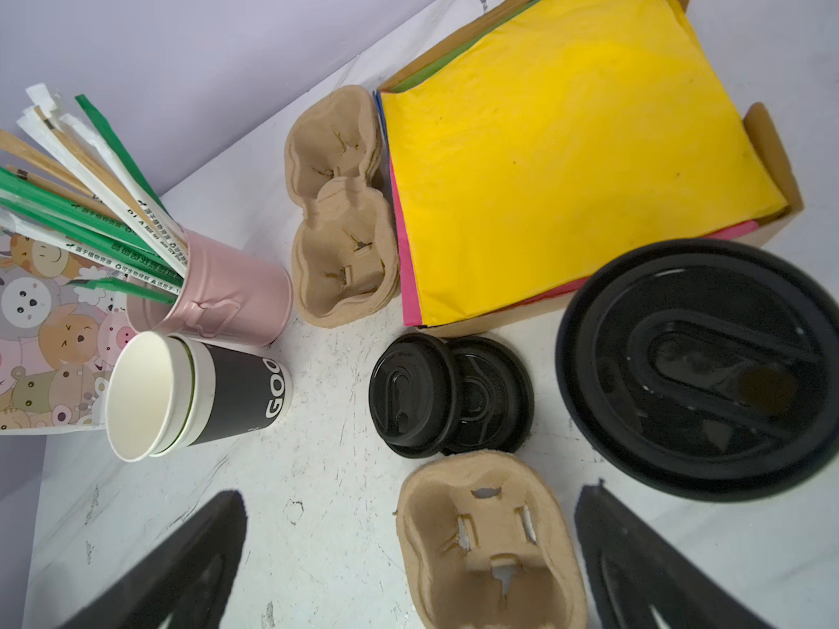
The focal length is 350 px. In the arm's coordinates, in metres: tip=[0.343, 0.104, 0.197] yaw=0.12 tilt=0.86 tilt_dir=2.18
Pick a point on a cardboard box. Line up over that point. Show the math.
Cardboard box: pixel (760, 127)
Going straight down, the gripper lands at: (519, 457)
Error right in the picture ≈ 0.136 m
Error up in the picture ≈ 0.157 m
Picture right, in the arm's axes = (cos(yaw), sin(yaw)) = (cos(0.12), sin(0.12)) = (0.993, 0.120)
Picture up, in the arm's axes = (-sin(yaw), cos(yaw)) = (-0.120, 0.993)
Move = error right * picture right + error up * picture up = 0.136 * (0.993, 0.120) + 0.157 * (-0.120, 0.993) = (0.116, 0.172) m
Target = tip + move = (0.343, 0.104) + (0.116, 0.172) = (0.459, 0.276) m
Distance to move = sqrt(0.116^2 + 0.172^2) = 0.207 m
Lined up before moving (within 0.02 m)? 0.207 >= 0.02, so no
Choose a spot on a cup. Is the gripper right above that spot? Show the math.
Cup: pixel (190, 391)
Going straight down, the gripper lands at: (519, 457)
Error right in the picture ≈ -0.217 m
Error up in the picture ≈ 0.036 m
Picture right, in the arm's axes = (cos(yaw), sin(yaw)) = (cos(0.12), sin(0.12)) = (0.993, 0.120)
Picture up, in the arm's axes = (-sin(yaw), cos(yaw)) = (-0.120, 0.993)
Move = error right * picture right + error up * picture up = -0.217 * (0.993, 0.120) + 0.036 * (-0.120, 0.993) = (-0.220, 0.010) m
Target = tip + move = (0.343, 0.104) + (-0.220, 0.010) = (0.123, 0.114) m
Distance to move = sqrt((-0.220)^2 + 0.010^2) = 0.220 m
Lined up (within 0.02 m)? 0.220 >= 0.02, so no
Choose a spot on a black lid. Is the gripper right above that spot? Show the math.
Black lid: pixel (711, 370)
Going straight down, the gripper lands at: (519, 457)
Error right in the picture ≈ 0.082 m
Error up in the picture ≈ 0.037 m
Picture right, in the arm's axes = (cos(yaw), sin(yaw)) = (cos(0.12), sin(0.12)) = (0.993, 0.120)
Picture up, in the arm's axes = (-sin(yaw), cos(yaw)) = (-0.120, 0.993)
Move = error right * picture right + error up * picture up = 0.082 * (0.993, 0.120) + 0.037 * (-0.120, 0.993) = (0.077, 0.047) m
Target = tip + move = (0.343, 0.104) + (0.077, 0.047) = (0.420, 0.151) m
Distance to move = sqrt(0.077^2 + 0.047^2) = 0.090 m
Lined up (within 0.02 m)? 0.090 >= 0.02, so no
